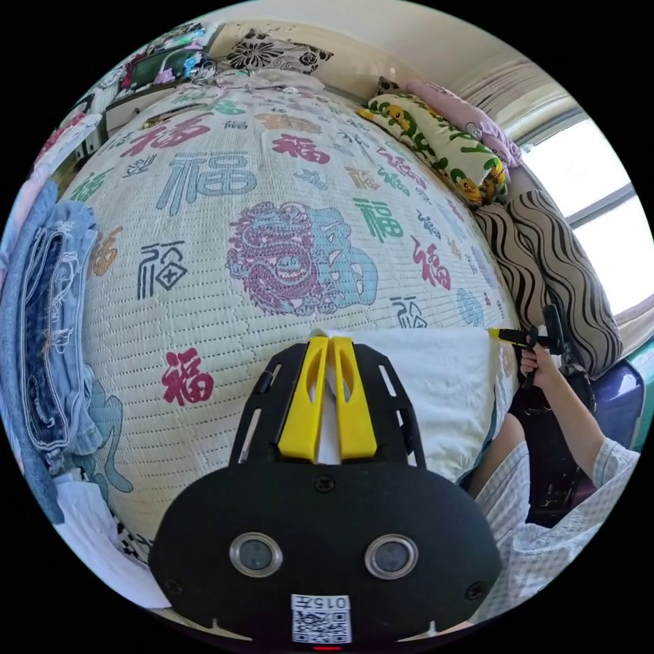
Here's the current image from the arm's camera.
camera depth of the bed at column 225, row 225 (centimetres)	14.6
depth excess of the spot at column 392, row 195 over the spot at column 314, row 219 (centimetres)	9.1
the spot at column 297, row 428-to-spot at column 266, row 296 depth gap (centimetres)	8.2
